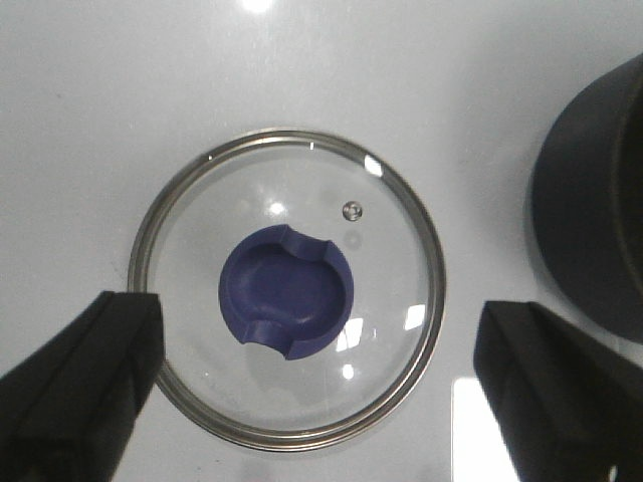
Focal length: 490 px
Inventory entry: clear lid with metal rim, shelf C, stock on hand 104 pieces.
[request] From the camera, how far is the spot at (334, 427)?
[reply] The spot at (334, 427) sits about 10.8 inches away.
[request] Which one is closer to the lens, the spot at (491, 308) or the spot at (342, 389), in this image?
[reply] The spot at (491, 308) is nearer the lens.
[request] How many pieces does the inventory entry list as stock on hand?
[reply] 104 pieces
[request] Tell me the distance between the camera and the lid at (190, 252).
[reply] It's about 11.0 inches away.
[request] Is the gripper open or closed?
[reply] The gripper is open, with its two dark fingers spread wide apart.
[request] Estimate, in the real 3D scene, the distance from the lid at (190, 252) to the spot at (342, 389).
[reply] Around 4.5 inches, point to point.
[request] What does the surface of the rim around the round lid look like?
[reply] The rim is smooth, shiny, silvery metal.
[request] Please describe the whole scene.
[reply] A round, clear lid with a metal rim and a dark blue center piece lies on a pale surface. Part of a dark, curved object is visible at the right edge. Two blurry dark gripper fingers reach in from the lower left and lower right.
